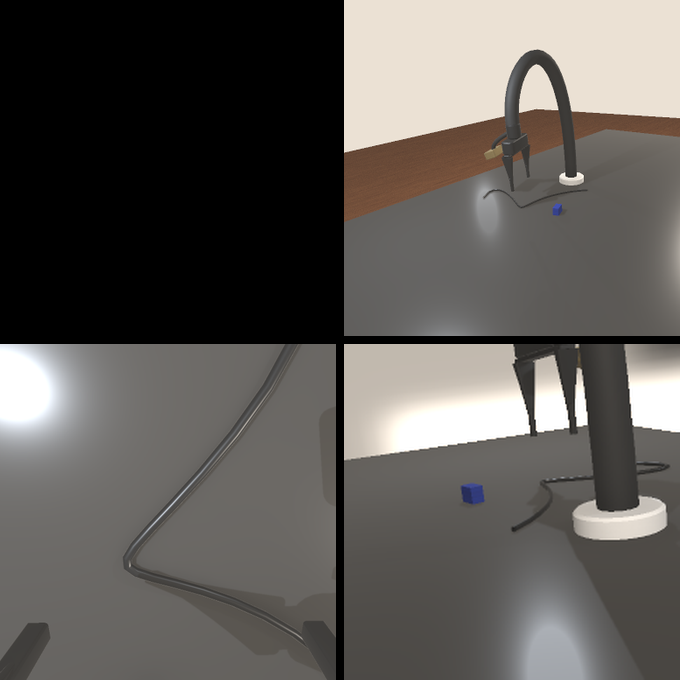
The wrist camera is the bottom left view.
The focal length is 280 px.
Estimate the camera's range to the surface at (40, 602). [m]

~0.184 m.

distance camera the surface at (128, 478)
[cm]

~16.0 cm.

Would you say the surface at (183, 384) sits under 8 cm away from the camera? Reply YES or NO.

NO.

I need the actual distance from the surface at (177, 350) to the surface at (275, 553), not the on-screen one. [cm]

~13.2 cm.

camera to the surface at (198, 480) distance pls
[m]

~0.155 m.

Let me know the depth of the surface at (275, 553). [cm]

~17.8 cm.

